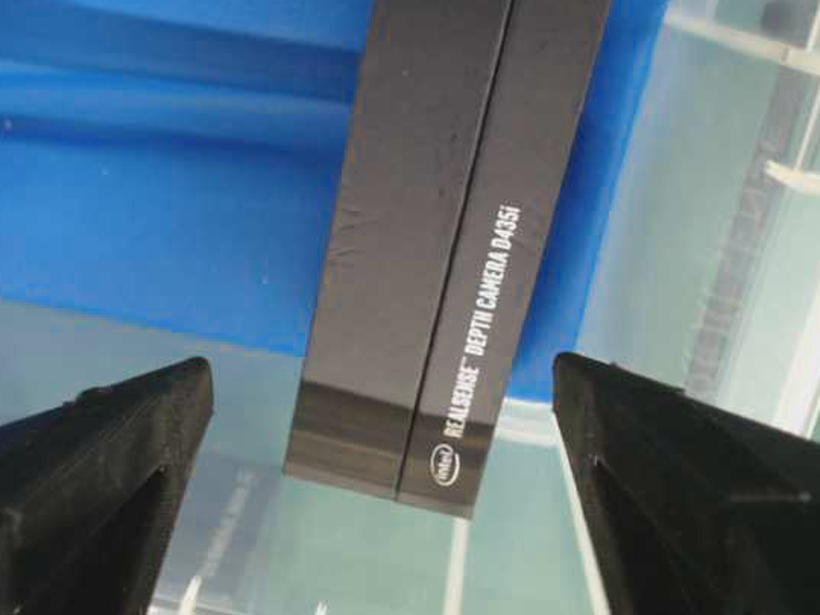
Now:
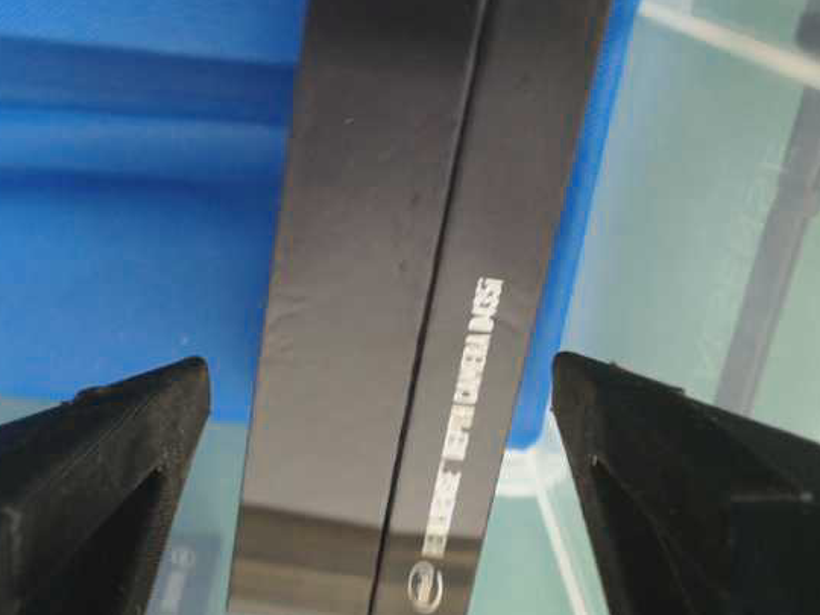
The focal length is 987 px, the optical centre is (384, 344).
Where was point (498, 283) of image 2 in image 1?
[516, 210]
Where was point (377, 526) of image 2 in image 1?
[409, 407]
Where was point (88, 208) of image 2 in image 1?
[194, 164]
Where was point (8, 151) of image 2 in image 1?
[133, 112]
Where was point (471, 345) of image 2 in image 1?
[492, 260]
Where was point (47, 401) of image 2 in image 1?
[145, 329]
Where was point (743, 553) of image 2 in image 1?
on the gripper
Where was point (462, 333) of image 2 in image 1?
[485, 249]
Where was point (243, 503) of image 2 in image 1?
[304, 382]
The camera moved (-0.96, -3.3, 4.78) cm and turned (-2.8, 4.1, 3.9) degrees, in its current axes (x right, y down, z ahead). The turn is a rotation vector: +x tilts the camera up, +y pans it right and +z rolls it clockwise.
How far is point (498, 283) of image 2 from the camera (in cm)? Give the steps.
Same point in image 1: (516, 210)
Lens distortion: small
Without the rotation = (516, 210) rotated by (2.8, -4.1, -3.9) degrees = (434, 155)
Shift in y = 155 - 283 = -128 px
Pixels from centre = 155 - 344 = -189 px
Depth = (focal length * move down - pixels from centre * move ahead) / shift = (987 * (-3.3) - (-189) * 4.78) / (-128) = (-3257.1 - (-903.42)) / (-128) = -2353.68 / (-128) = 18.4 cm
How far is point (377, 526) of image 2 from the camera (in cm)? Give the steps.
Same point in image 1: (409, 407)
Lens distortion: small
Without the rotation = (409, 407) rotated by (2.8, -4.1, -3.9) degrees = (341, 359)
Shift in y = 359 - 526 = -167 px
Pixels from centre = 359 - 344 = 15 px
Depth = (focal length * move down - pixels from centre * move ahead) / shift = (987 * (-3.3) - 15 * 4.78) / (-167) = (-3257.1 - 71.7) / (-167) = -3328.8 / (-167) = 19.9 cm
